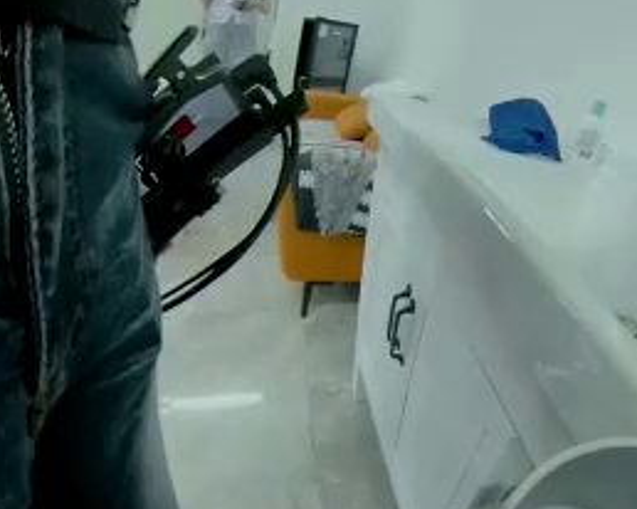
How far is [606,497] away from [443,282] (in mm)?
342

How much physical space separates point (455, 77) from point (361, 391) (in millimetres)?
1429

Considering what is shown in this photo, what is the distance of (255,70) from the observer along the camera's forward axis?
26.4cm

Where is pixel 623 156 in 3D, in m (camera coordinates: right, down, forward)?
(0.588, -0.247, 0.597)

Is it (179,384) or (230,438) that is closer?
(230,438)

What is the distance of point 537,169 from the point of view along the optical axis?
52.5 centimetres

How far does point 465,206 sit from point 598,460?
0.220 m

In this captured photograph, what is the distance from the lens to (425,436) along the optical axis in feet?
1.511

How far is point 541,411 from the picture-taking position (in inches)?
8.07

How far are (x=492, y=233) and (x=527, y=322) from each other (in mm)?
70

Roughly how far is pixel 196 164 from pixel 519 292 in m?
0.214

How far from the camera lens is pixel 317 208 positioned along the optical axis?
46.22 inches

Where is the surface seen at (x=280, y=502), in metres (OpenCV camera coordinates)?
(-0.137, 0.572, 0.813)

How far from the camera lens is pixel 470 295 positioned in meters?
0.334

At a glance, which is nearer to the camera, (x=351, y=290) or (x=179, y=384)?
(x=179, y=384)

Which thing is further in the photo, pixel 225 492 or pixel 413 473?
pixel 225 492

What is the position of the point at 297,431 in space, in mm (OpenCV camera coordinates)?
(-83, 467, 984)

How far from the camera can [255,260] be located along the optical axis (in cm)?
168.8

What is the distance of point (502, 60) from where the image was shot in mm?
1198

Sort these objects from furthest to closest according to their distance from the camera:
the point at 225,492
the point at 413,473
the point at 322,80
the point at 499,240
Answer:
the point at 322,80
the point at 225,492
the point at 413,473
the point at 499,240

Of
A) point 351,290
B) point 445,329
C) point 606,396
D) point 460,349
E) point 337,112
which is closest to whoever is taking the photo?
point 606,396

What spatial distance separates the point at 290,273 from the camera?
1.308m

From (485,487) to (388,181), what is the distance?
0.535 metres
